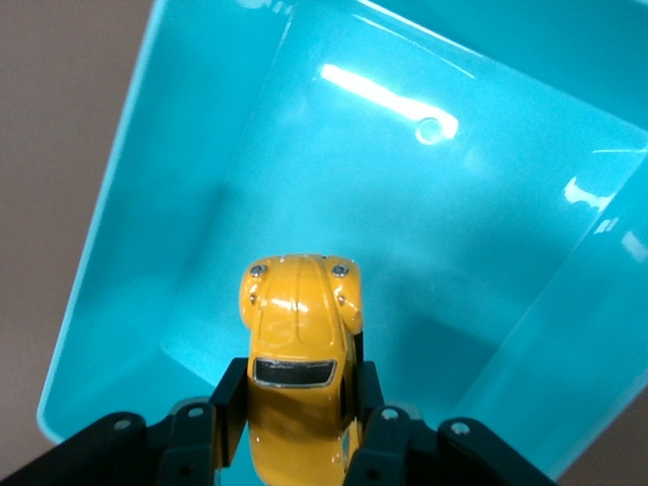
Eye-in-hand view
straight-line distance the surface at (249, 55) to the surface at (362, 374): 18.7cm
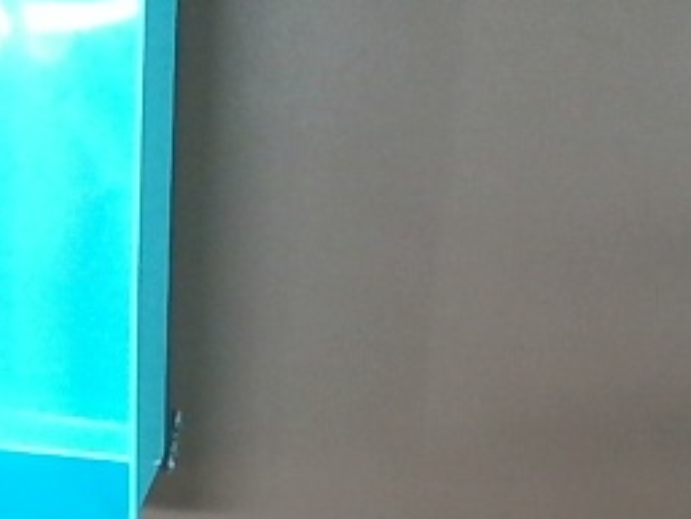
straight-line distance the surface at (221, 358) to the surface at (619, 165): 26.4cm
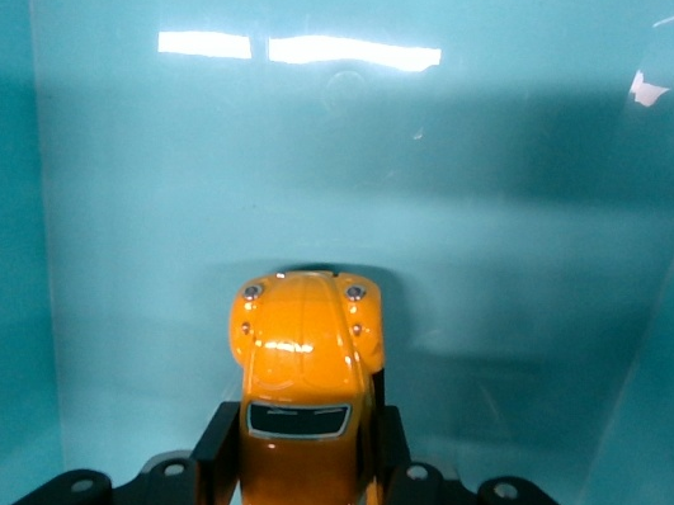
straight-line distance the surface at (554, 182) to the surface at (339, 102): 7.2cm
